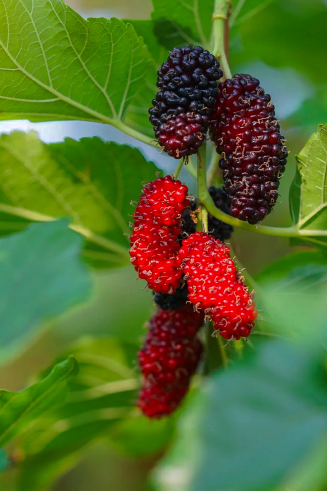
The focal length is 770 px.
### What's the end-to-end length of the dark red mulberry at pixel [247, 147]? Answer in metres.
0.031 m

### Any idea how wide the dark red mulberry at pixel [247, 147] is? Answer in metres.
0.014 m

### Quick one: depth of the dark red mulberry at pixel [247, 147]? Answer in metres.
0.159 m

